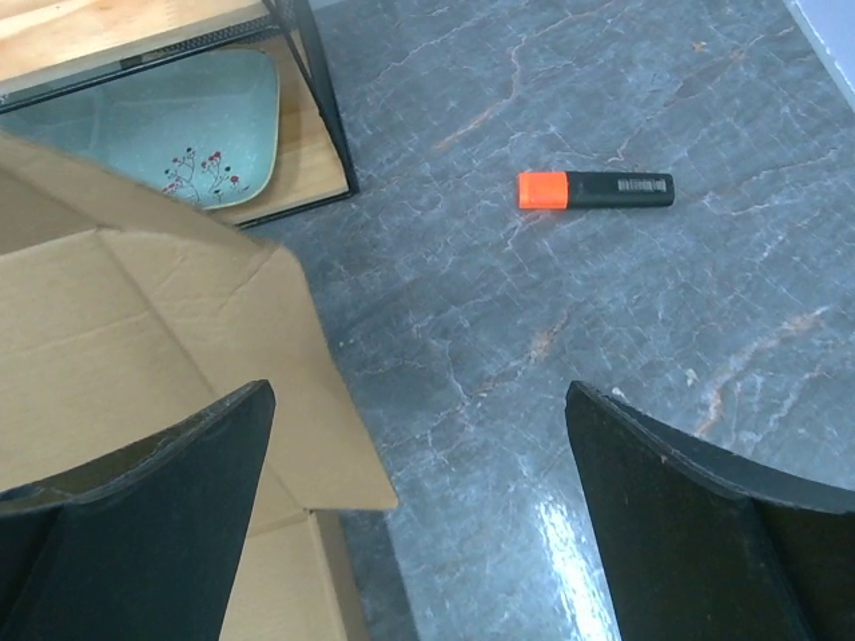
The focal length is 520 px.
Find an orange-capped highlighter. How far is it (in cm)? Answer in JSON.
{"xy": [544, 190], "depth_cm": 35.8}
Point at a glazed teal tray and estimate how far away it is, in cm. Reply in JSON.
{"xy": [189, 127], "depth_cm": 38.8}
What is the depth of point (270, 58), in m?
0.375
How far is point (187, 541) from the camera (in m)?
0.097
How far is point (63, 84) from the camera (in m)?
0.253
